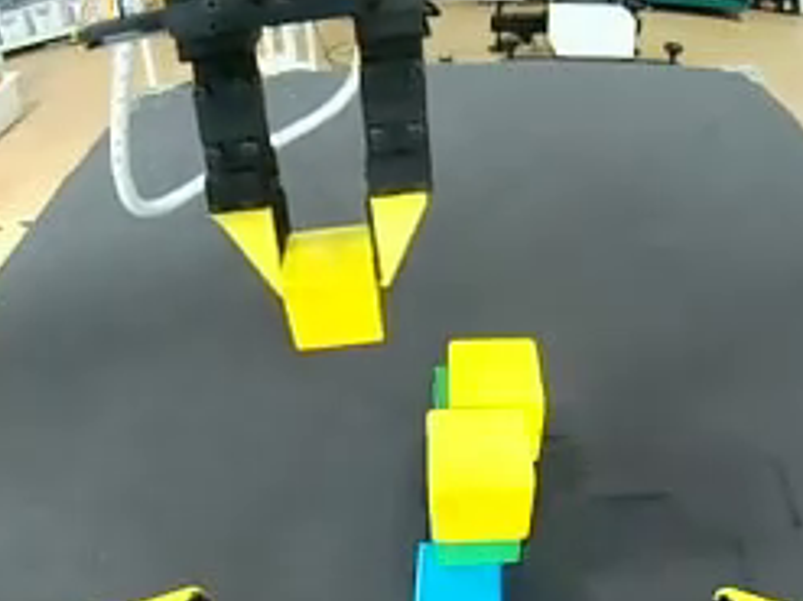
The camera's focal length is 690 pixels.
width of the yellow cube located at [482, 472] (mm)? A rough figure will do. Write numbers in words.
thirty millimetres

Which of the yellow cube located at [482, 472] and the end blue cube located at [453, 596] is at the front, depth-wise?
the yellow cube

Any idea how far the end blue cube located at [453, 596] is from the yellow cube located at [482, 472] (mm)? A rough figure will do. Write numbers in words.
sixty-two millimetres

